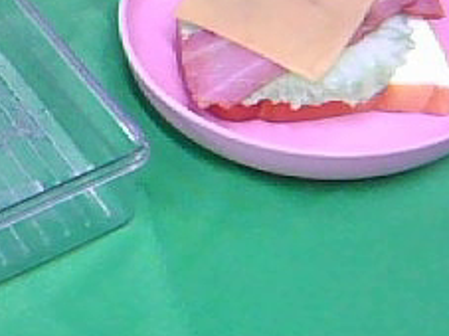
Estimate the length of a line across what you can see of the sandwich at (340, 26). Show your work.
Actual size ≈ 13.3 cm
Edge pixels: (176, 34), (431, 22)
Apparent size = √((431 - 176)² + (34 - 22)²) = 255 px
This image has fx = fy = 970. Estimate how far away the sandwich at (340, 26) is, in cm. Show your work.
Distance from the camera = focal length · actual size / apparent size = 970 · 13.3 / 255 = 50.6 cm
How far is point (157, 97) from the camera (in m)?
0.476
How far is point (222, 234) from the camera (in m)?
0.455
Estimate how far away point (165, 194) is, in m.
0.470
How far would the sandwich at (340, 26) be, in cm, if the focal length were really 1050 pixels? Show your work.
Distance from the camera = focal length · actual size / apparent size = 1050 · 13.3 / 255 = 54.8 cm
